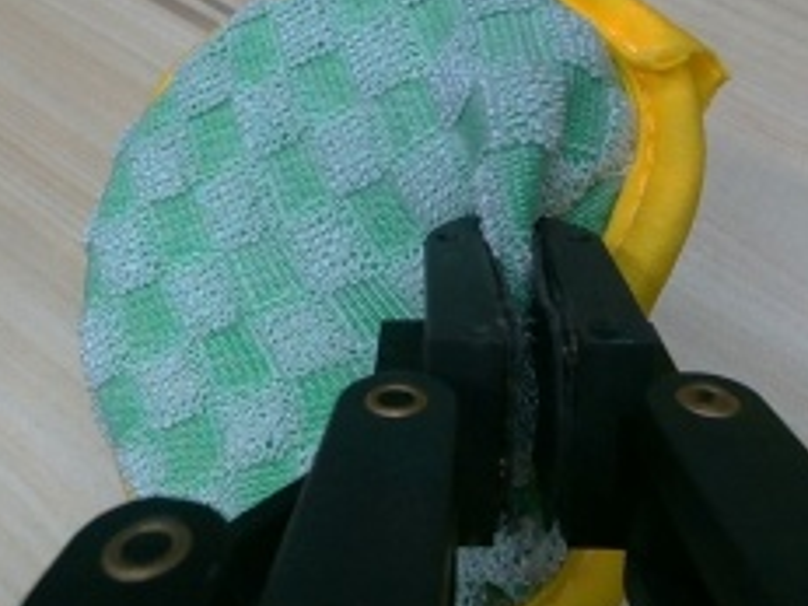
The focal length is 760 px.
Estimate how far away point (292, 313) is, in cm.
12.1
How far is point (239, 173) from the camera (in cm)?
13.6
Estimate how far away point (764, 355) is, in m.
0.189
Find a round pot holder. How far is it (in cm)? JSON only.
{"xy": [452, 85], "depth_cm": 11.9}
